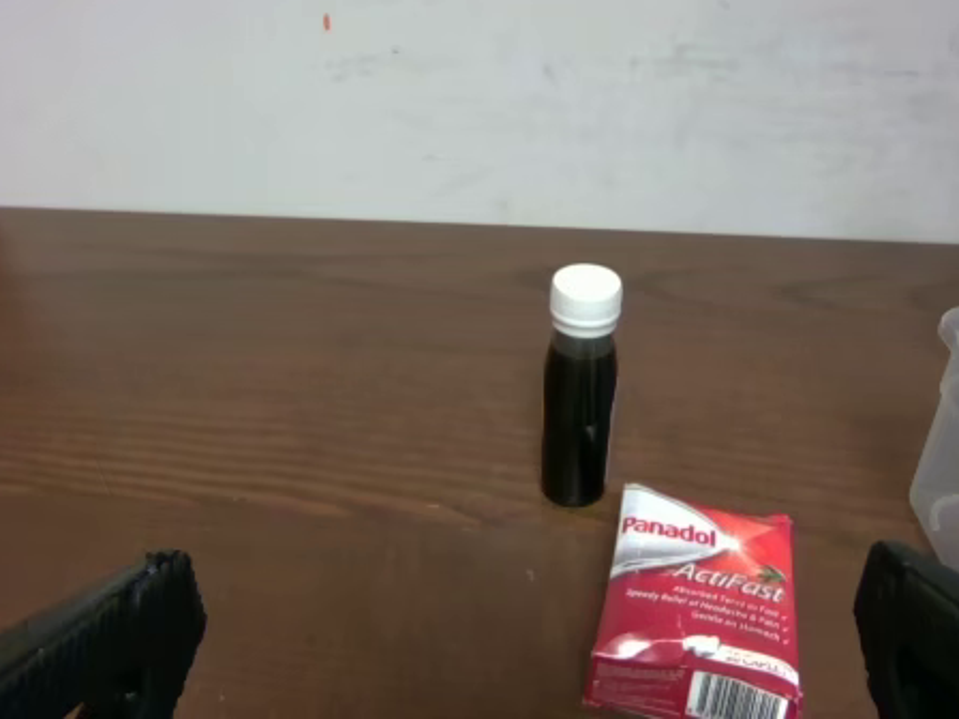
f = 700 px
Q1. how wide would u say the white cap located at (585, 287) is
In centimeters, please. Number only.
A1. 2.8

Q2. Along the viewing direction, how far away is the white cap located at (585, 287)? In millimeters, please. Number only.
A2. 287

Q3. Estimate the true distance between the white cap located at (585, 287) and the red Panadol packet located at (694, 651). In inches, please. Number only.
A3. 5.5

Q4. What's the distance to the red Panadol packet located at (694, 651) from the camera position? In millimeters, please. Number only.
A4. 232

